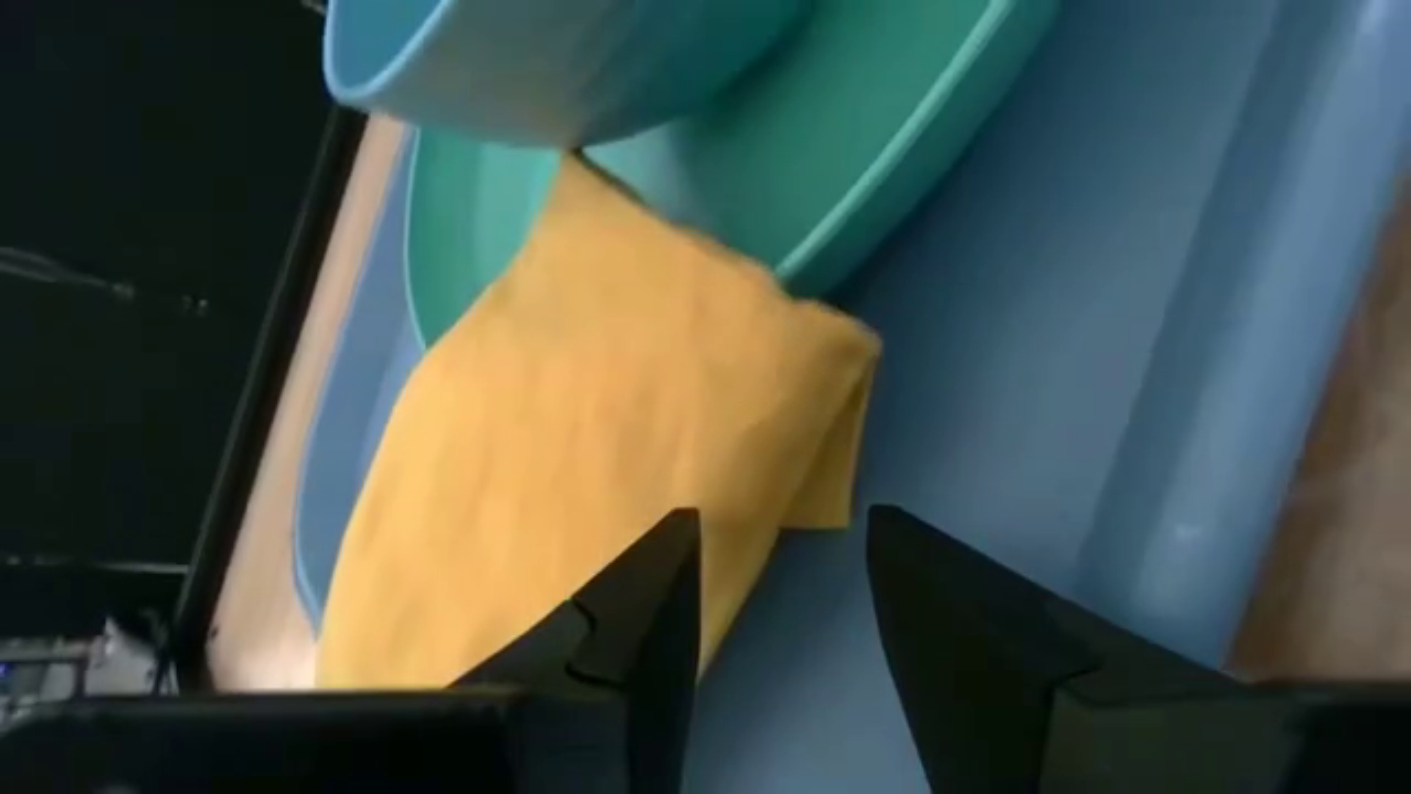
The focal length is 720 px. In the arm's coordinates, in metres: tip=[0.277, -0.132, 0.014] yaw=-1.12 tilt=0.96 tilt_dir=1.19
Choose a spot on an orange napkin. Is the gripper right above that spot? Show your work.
Orange napkin: at (633, 389)
Going straight down, the gripper lands at: (776, 529)
Error right in the picture ≈ -0.025 m
Error up in the picture ≈ 0.027 m
Picture right, in the arm's axes = (cos(yaw), sin(yaw)) = (cos(-1.12), sin(-1.12)) = (0.436, -0.900)
Picture up, in the arm's axes = (-sin(yaw), cos(yaw)) = (0.900, 0.436)
Move = error right × picture right + error up × picture up = -0.025 × (0.436, -0.900) + 0.027 × (0.900, 0.436) = (0.013, 0.034) m
Target = tip + move = (0.277, -0.132) + (0.013, 0.034) = (0.290, -0.098) m
Distance to move = √(0.013² + 0.034²) = 0.036 m
Lined up (within 0.02 m)? 0.036 ≥ 0.02, so no
